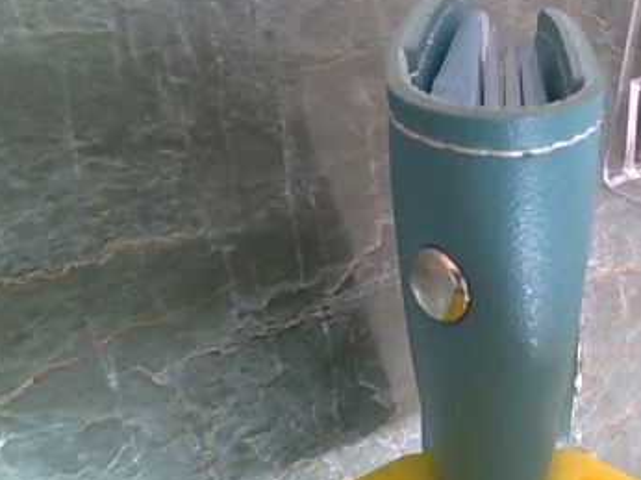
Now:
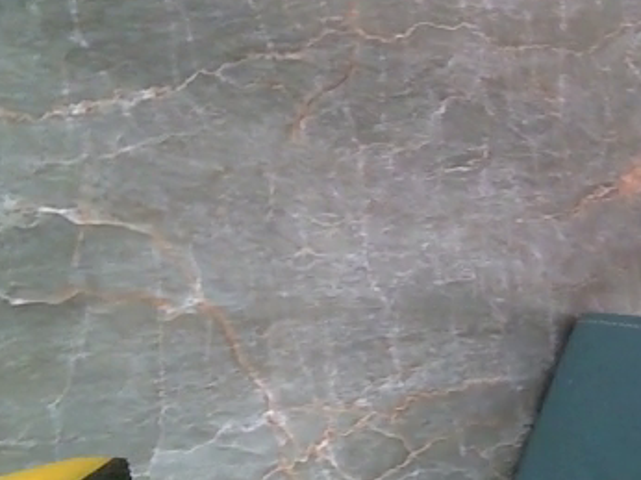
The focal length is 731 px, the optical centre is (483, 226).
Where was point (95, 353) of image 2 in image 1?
out of view
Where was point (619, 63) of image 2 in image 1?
out of view
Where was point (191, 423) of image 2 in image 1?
out of view
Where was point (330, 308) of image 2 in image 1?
out of view
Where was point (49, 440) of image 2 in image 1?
out of view
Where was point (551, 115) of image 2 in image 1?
out of view
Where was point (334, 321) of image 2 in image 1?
out of view
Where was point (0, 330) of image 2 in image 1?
out of view
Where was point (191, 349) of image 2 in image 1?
out of view
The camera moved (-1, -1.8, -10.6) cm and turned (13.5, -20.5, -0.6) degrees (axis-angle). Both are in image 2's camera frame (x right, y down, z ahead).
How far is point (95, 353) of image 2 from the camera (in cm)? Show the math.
Same point in image 1: out of view, so can't triangulate
Estimated depth: about 17.2 cm
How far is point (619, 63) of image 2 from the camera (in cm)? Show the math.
Same point in image 1: out of view, so can't triangulate
Estimated depth: about 26.6 cm
